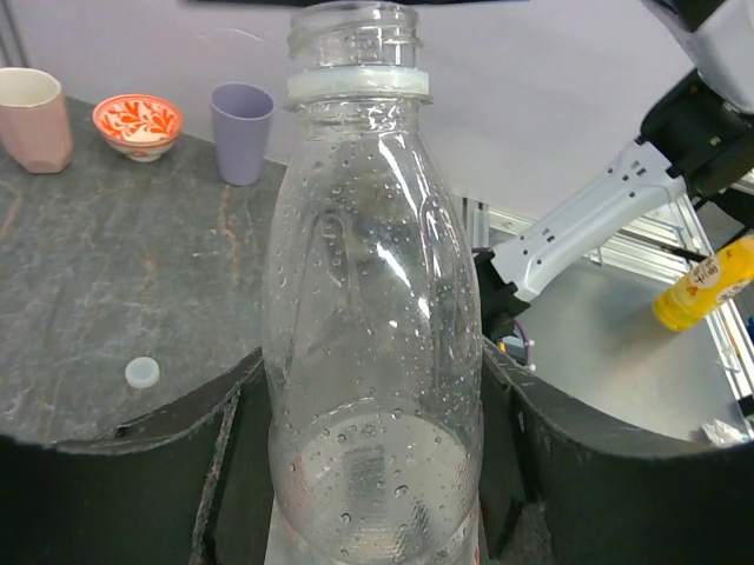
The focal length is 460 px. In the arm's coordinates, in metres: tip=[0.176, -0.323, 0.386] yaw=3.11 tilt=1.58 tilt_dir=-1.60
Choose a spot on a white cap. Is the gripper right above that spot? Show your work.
White cap: pixel (143, 371)
Spot straight below the gripper: (378, 341)
Offset right in the picture ≈ -0.175 m
Offset up in the picture ≈ 0.159 m, after correcting for the viewing angle (in raw pixels, the point is below the landing spot)
Picture right, in the arm's axes = (cos(yaw), sin(yaw)) = (cos(3.11), sin(3.11)) = (-1.000, 0.032)
Picture up, in the arm's axes = (-sin(yaw), cos(yaw)) = (-0.032, -1.000)
Move = offset right × picture right + offset up × picture up = -0.175 × (-1.000, 0.032) + 0.159 × (-0.032, -1.000) = (0.170, -0.165) m
Target = tip + move = (0.176, -0.323) + (0.170, -0.165) = (0.346, -0.488) m
Length of the move = √(0.170² + (-0.165)²) = 0.237 m
Lined up (within 0.02 m)? 0.237 ≥ 0.02, so no
